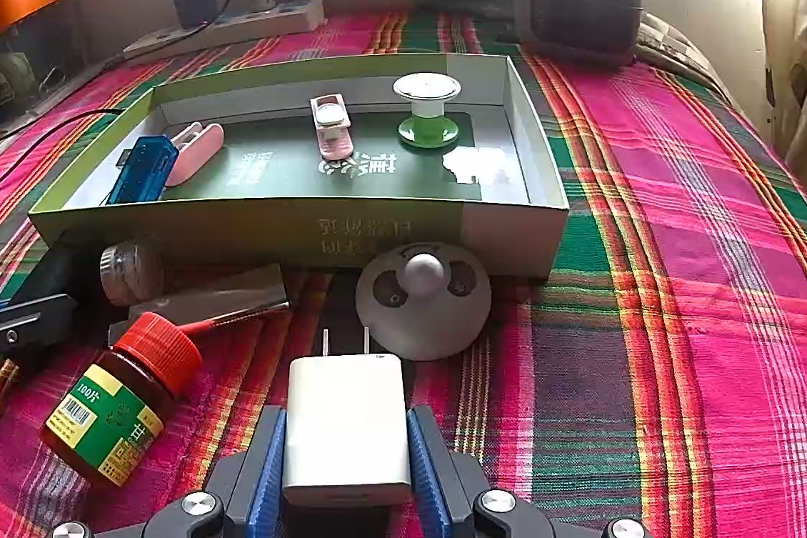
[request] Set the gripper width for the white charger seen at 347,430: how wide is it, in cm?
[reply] about 3.1 centimeters
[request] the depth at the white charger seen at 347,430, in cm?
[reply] about 11.1 centimeters
